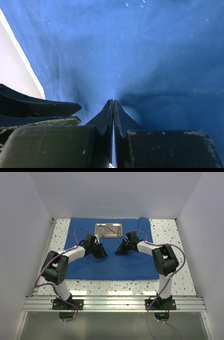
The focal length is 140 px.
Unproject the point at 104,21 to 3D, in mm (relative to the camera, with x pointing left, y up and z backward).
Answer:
(9, 60, -128)

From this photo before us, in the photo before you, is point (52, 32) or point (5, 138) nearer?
point (5, 138)

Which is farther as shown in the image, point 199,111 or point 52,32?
point 52,32

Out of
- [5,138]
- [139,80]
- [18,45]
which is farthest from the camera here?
[18,45]

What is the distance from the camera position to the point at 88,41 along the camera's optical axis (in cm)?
16.1

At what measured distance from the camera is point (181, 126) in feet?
0.40

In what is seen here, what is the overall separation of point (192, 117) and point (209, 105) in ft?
0.06

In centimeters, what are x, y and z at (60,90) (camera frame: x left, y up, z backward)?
(13.6, -1.1, -34.7)

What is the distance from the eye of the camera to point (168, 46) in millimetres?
98

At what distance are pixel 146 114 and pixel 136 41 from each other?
78 millimetres

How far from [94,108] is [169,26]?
0.606ft

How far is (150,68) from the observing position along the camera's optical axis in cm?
11.8

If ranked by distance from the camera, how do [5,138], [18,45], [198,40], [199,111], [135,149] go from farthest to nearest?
1. [18,45]
2. [5,138]
3. [199,111]
4. [198,40]
5. [135,149]

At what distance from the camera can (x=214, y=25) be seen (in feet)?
0.24

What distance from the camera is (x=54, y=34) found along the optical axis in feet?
0.69

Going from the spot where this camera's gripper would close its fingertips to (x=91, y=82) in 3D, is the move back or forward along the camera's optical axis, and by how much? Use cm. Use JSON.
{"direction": "forward", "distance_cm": 5.6}

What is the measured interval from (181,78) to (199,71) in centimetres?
1.4

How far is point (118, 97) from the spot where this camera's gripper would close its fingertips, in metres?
0.03

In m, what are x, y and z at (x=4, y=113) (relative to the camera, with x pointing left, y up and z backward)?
(0.158, -0.039, -0.195)

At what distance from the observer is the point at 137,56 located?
0.12 m

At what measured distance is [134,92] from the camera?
147 millimetres

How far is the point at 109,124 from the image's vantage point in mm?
85

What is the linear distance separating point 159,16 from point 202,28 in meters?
0.03

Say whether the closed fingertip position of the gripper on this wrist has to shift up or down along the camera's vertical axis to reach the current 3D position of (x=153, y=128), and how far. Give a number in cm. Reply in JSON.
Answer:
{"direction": "down", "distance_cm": 2.8}

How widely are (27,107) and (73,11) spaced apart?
0.490 feet

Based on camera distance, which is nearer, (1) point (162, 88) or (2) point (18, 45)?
(1) point (162, 88)

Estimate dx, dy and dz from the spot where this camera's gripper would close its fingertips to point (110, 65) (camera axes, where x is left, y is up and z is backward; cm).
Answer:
(0.4, 4.0, -0.5)
